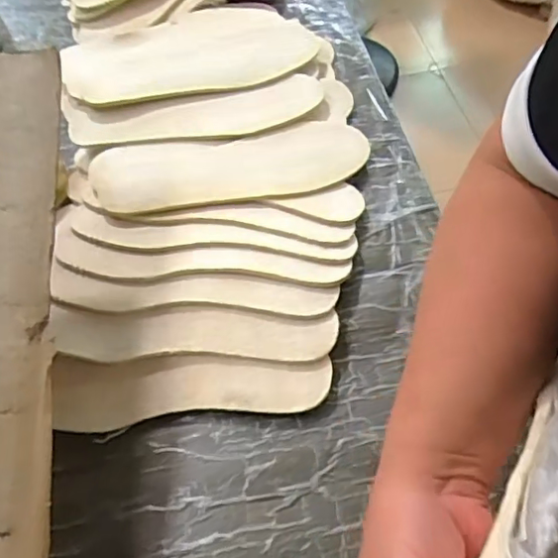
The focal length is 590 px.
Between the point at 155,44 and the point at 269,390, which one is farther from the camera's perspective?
the point at 155,44

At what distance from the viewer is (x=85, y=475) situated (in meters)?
0.462

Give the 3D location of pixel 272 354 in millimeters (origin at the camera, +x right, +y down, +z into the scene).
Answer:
(-6, 62, 484)

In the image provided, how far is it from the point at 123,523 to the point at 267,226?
27.8 centimetres

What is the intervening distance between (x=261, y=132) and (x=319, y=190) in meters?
0.096

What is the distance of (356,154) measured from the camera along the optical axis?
61.4 centimetres

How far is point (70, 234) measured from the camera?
553mm

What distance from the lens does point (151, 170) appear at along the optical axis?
57.0 cm

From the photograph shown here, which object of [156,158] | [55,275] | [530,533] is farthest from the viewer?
[156,158]

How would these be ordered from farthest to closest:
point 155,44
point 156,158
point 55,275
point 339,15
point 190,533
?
point 339,15
point 155,44
point 156,158
point 55,275
point 190,533

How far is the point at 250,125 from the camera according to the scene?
0.617m

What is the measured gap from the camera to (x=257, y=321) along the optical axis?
1.628 ft

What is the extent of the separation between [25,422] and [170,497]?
0.143 m

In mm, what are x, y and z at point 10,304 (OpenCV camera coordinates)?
(-174, 17, 380)

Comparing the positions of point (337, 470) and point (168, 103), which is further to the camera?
point (168, 103)

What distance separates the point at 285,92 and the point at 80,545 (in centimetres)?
47.0

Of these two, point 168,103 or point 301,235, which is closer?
point 301,235

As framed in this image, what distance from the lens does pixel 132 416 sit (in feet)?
1.572

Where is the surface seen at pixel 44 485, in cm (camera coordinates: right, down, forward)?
(-13.9, 12.2, 34.9)

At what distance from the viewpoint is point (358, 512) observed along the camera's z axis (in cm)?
43.4

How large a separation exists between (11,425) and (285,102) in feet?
1.407

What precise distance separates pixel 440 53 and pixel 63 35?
149.7 cm

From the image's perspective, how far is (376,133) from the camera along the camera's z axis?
2.095 feet
